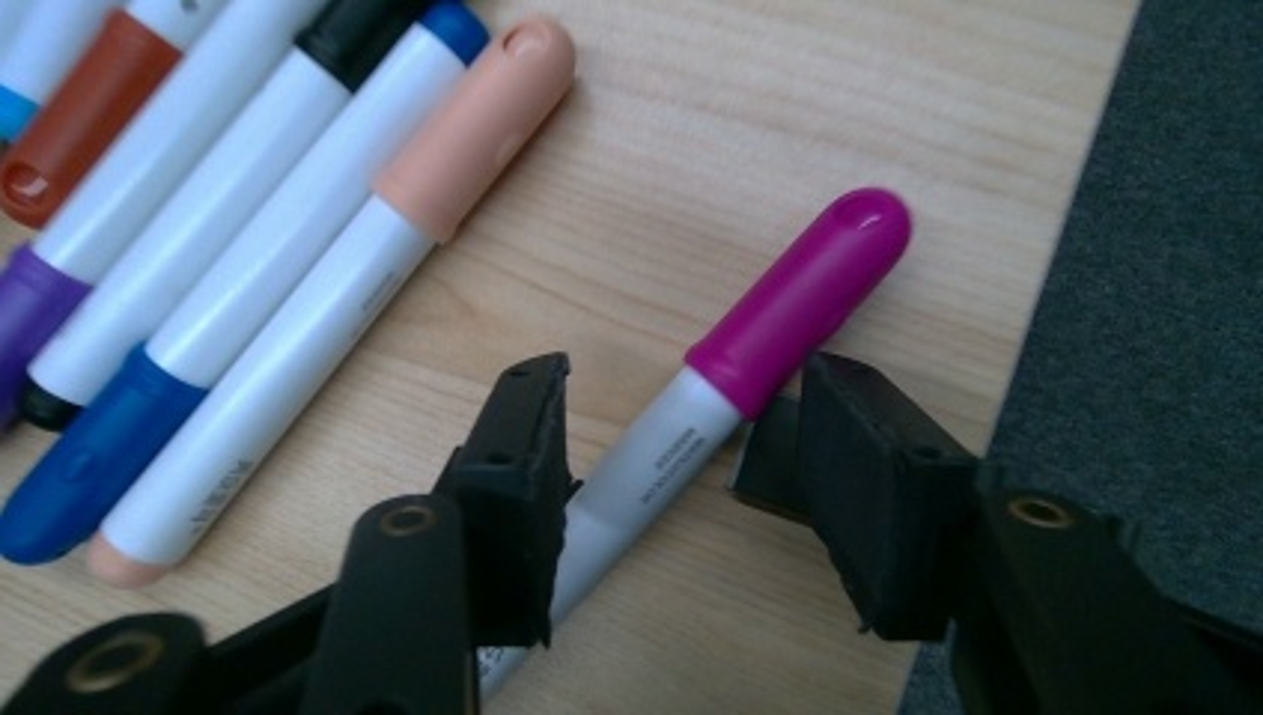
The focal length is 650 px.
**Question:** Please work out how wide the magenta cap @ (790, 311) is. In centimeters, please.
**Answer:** 1.6 cm

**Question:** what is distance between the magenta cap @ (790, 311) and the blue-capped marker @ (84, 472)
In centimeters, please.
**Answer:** 13.4 cm

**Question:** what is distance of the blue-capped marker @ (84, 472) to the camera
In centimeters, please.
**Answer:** 12.1 cm

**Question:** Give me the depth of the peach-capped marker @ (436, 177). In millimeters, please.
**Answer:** 121 mm

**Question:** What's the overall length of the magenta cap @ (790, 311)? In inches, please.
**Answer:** 1.8 in

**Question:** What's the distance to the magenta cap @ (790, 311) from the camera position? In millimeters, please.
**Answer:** 115 mm

